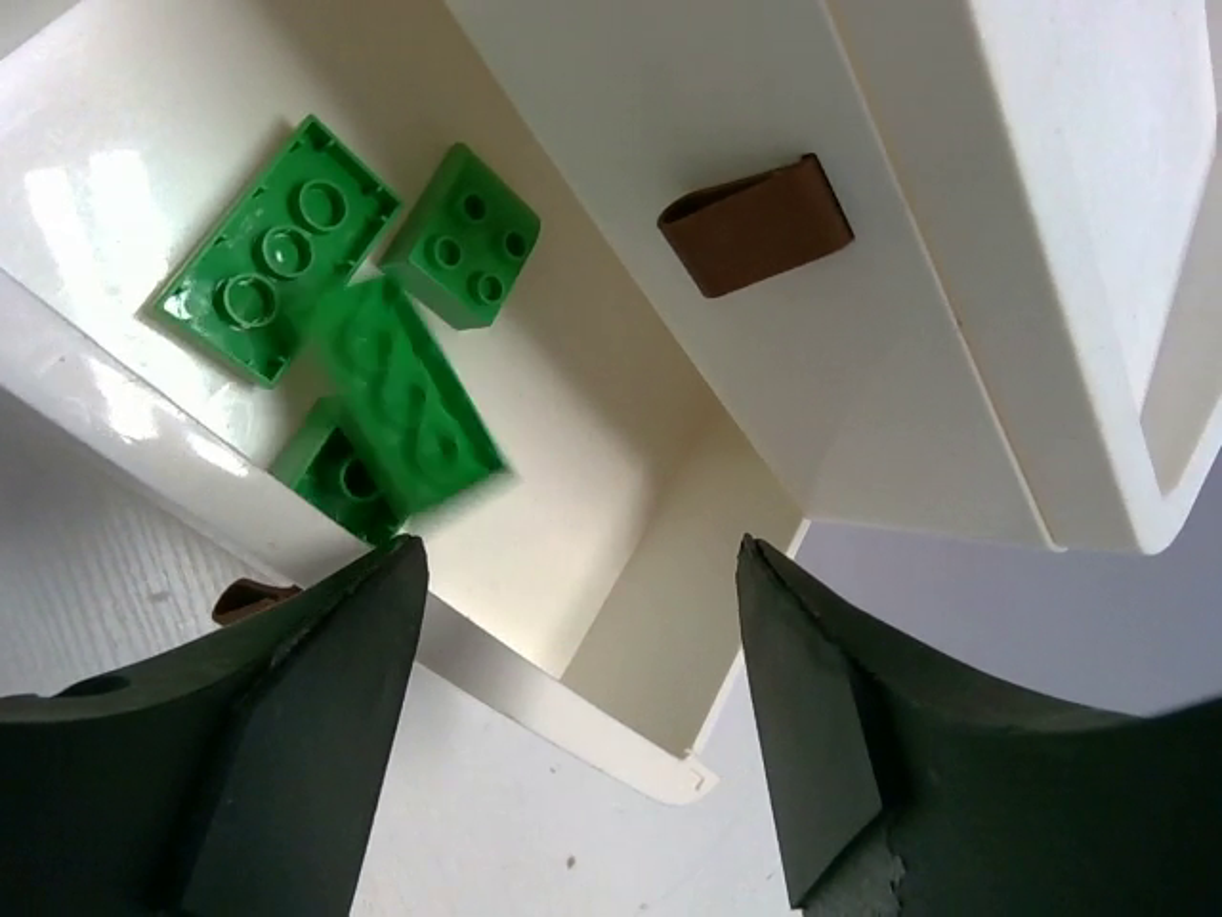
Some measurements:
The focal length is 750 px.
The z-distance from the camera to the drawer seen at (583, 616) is 28 centimeters.
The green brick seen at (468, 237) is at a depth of 21 centimeters.
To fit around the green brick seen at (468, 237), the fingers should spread 3 centimeters.
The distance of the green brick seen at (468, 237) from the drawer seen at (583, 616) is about 14 centimeters.
